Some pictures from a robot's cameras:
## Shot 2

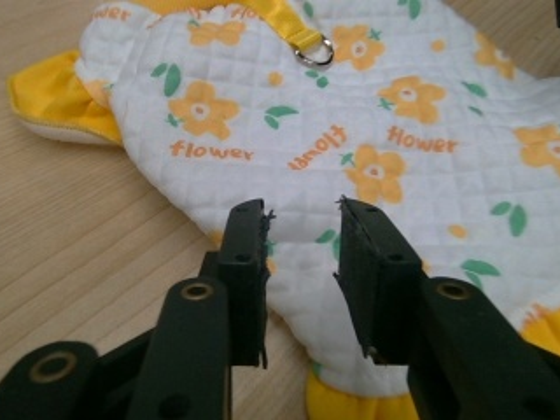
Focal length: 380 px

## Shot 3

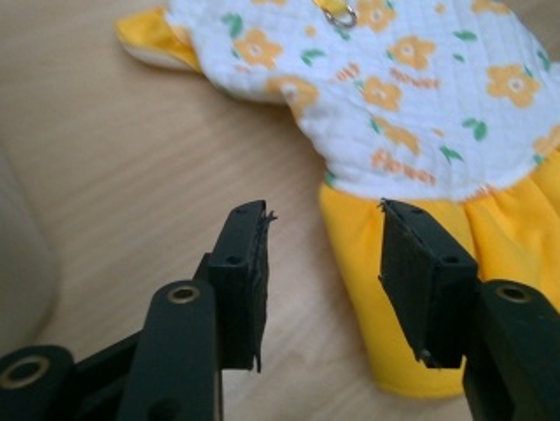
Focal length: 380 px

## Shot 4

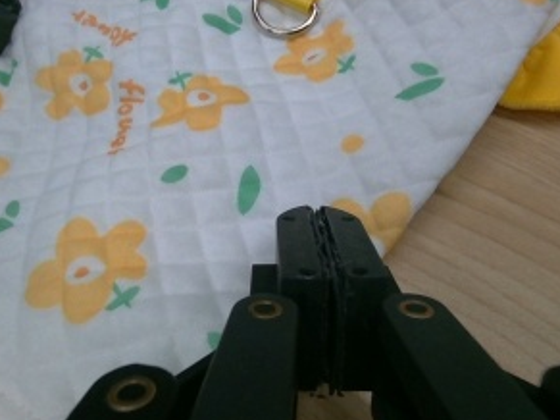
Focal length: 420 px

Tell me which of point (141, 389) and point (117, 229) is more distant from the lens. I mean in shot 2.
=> point (117, 229)
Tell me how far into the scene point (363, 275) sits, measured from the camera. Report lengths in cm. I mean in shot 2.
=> 8
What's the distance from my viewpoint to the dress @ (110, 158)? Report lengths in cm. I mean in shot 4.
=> 12
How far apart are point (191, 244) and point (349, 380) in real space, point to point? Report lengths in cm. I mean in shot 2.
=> 7
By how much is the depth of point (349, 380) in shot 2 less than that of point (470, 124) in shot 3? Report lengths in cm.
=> 9
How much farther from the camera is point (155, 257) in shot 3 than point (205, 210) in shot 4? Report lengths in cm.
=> 5
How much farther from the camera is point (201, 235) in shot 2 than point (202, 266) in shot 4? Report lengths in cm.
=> 4
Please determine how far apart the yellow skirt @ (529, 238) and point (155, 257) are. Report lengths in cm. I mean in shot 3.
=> 17
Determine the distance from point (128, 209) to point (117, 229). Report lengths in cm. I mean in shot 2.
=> 1
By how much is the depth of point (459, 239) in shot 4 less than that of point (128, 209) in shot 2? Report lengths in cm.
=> 3
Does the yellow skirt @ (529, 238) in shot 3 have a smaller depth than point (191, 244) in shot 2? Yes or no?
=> No
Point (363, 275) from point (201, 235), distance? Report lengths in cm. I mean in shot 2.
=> 8
